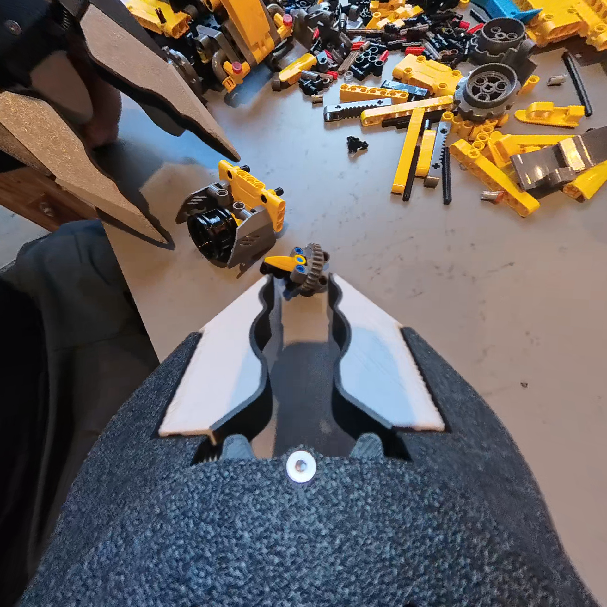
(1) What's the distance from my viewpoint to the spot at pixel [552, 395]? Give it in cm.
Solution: 13.3 centimeters
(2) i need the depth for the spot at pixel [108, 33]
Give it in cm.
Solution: 14.5 centimeters
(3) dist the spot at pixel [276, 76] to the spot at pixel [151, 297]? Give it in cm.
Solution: 21.6 centimeters
